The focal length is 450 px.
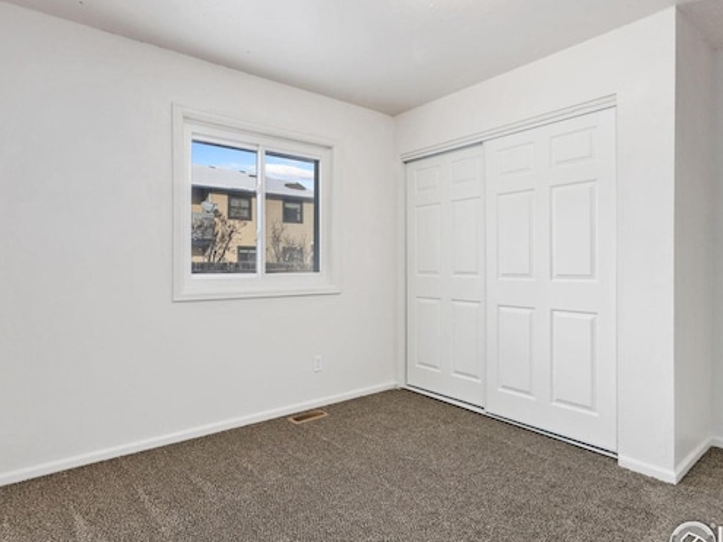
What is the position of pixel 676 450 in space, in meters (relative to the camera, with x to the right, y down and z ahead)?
(1.64, 0.93, 2.22)

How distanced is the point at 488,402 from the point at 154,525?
227 centimetres

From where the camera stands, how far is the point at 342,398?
11.8 ft

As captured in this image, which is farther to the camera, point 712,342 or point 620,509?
point 712,342

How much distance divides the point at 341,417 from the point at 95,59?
2690 mm

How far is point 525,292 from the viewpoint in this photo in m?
2.99

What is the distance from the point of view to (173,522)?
1.92 m

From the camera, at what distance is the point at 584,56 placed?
8.51 ft

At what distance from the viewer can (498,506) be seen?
1984 mm

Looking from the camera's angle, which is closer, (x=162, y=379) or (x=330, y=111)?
(x=162, y=379)

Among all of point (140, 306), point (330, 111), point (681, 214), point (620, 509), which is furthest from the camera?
point (330, 111)

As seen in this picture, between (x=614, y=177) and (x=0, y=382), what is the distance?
3.43 m

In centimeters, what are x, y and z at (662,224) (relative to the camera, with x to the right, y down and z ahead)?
(156, -24, 226)

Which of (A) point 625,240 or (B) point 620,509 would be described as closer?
(B) point 620,509

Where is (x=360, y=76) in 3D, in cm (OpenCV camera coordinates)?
(0, -135, 315)

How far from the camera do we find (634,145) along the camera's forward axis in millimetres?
2369

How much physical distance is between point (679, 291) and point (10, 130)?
11.6ft

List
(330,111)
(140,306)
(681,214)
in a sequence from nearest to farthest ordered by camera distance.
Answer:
1. (681,214)
2. (140,306)
3. (330,111)

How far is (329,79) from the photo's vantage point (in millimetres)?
3210

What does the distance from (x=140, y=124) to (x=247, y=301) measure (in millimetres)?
1265

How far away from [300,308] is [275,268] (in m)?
0.37

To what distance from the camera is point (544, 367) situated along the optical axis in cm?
289

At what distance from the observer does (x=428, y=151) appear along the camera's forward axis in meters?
3.66
